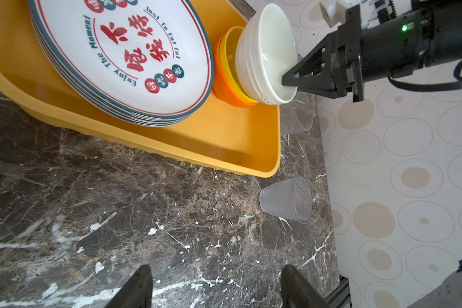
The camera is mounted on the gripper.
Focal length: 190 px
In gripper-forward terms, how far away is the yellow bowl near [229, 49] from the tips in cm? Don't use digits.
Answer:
twenty-seven centimetres
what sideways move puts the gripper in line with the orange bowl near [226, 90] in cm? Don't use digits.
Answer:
right: two centimetres
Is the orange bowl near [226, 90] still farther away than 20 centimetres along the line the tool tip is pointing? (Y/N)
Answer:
Y
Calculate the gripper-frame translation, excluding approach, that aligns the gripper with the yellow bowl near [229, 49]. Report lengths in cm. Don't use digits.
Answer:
right: two centimetres / up: eleven centimetres
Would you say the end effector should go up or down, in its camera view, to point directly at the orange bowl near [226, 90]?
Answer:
up
